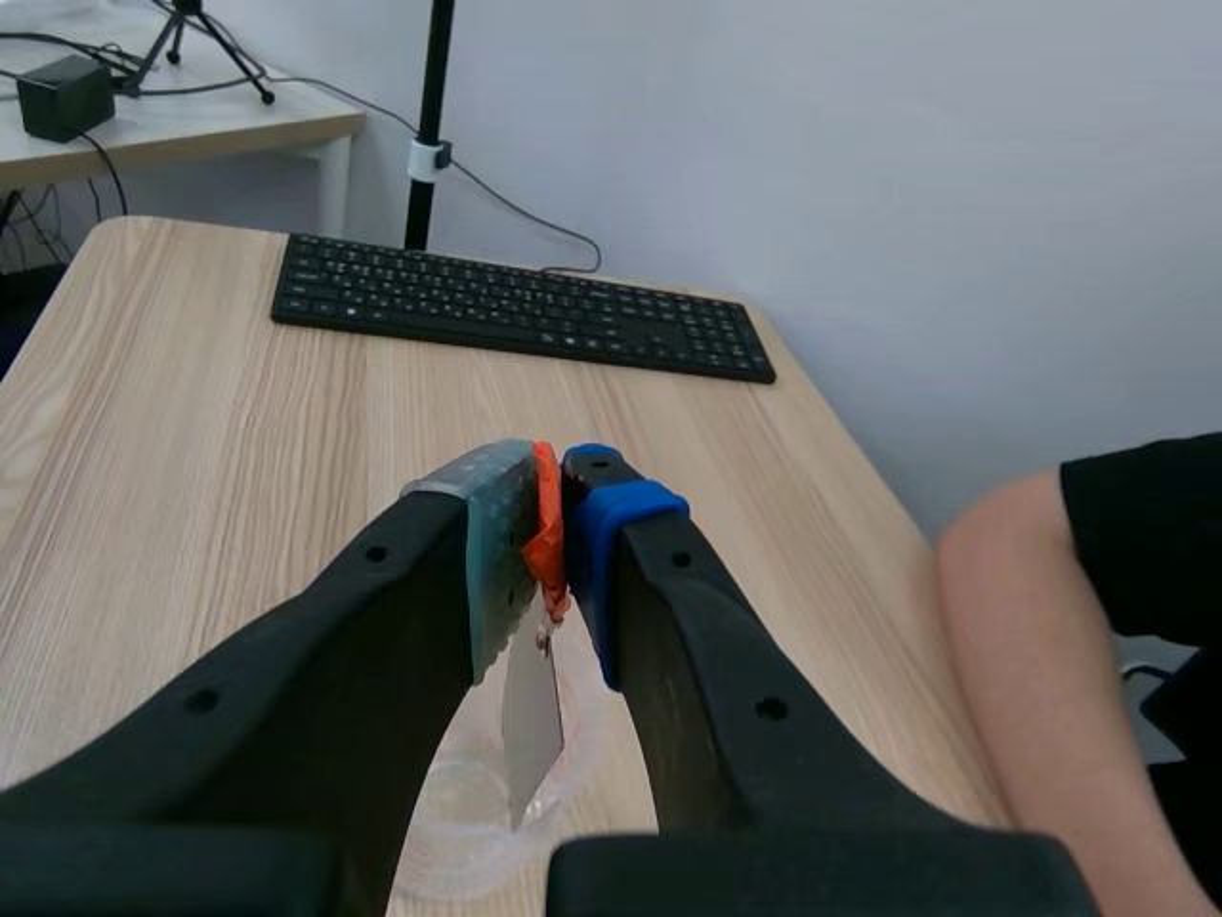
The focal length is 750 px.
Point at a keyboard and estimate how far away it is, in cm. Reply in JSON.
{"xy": [516, 306], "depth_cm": 62.7}
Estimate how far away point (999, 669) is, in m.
0.418
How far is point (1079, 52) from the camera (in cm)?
58.4
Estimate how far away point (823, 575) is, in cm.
49.5
